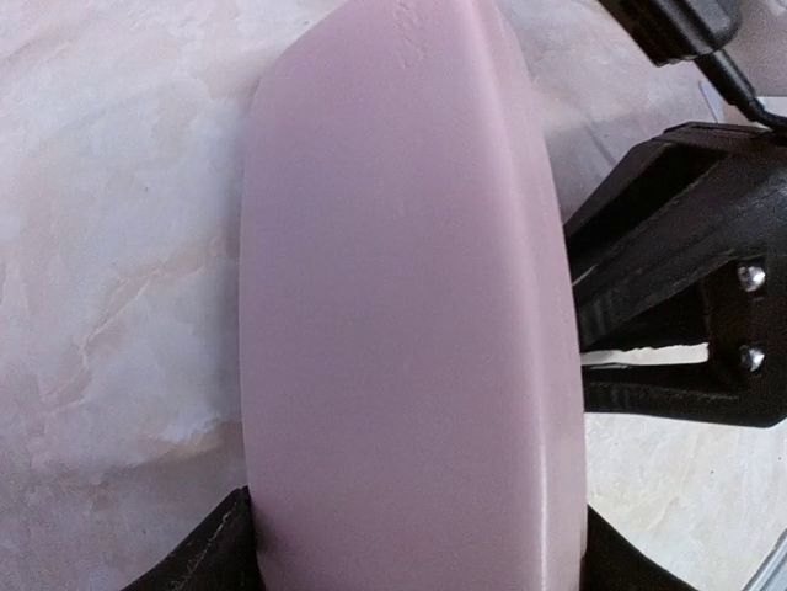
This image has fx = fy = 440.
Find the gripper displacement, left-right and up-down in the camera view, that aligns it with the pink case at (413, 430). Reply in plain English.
For the TCP to aim directly at the pink case, the required in-plane correction is 2 millimeters to the right and 38 millimeters up.

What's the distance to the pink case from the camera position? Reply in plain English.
The range from the camera to the pink case is 68 millimeters.

